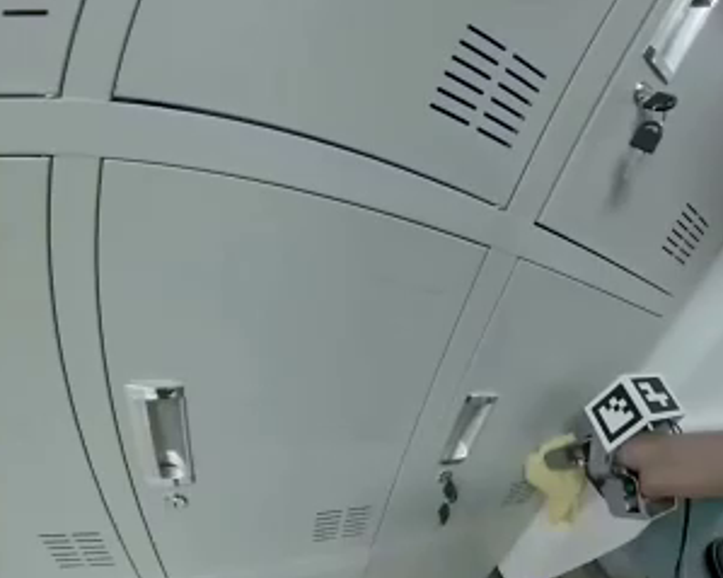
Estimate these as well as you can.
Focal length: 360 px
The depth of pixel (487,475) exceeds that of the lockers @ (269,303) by 153 mm.
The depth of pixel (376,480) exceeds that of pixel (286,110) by 146 mm.
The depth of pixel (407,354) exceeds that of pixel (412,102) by 77 mm.
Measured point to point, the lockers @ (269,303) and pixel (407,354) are 118 mm apart.
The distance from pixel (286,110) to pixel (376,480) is 342 mm.
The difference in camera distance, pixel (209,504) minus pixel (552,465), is -72 mm.
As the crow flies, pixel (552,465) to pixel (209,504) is 413 mm.
